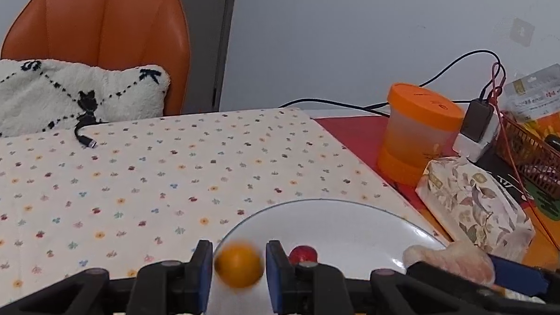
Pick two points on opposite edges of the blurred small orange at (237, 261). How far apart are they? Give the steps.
Physical size ≈ 2.1 cm
Edges: (236, 241), (240, 289)
Apparent size = √((240 - 236)² + (289 - 241)²) = 48 px
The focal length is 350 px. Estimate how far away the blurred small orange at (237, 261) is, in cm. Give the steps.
Distance from the camera = focal length · physical size / apparent size = 350 · 2.1 / 48 = 15.3 cm
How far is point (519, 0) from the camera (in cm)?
51.8
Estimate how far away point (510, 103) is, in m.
0.548
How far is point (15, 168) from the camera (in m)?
0.311
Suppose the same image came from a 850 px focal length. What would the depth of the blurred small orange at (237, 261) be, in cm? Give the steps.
Distance from the camera = focal length · physical size / apparent size = 850 · 2.1 / 48 = 37.2 cm
